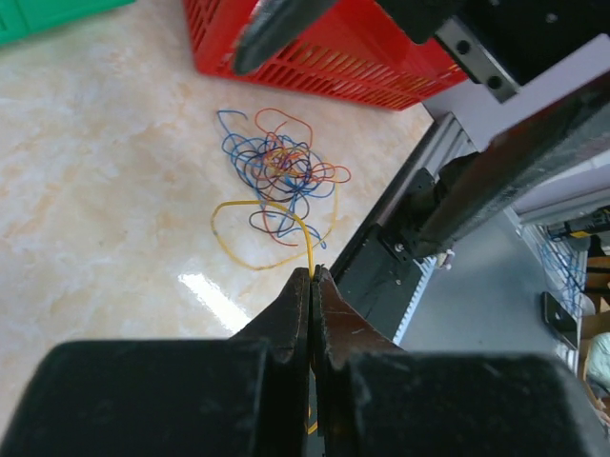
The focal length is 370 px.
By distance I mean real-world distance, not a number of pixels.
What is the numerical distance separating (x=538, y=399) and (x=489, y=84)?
15.8 cm

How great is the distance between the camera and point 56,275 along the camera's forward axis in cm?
30.6

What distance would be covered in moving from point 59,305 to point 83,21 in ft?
0.942

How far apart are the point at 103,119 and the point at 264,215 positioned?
19.3cm

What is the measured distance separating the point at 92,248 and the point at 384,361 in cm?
35.5

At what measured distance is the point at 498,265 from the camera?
72.8 centimetres

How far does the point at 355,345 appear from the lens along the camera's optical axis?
0.248 ft

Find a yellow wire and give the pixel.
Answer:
(250, 208)

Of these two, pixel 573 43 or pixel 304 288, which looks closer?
pixel 304 288

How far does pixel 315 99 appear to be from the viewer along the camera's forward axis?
553mm

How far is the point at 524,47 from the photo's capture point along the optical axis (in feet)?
0.487

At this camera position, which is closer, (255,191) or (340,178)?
(255,191)

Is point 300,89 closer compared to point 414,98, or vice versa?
point 300,89

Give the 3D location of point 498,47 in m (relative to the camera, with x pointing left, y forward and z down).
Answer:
(-0.078, 0.152, -0.075)

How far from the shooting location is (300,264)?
45.6cm

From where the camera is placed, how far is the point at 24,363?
27.9 cm

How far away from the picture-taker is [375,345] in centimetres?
7.5

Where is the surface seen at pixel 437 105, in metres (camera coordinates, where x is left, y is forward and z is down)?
(-0.273, 0.796, -0.267)
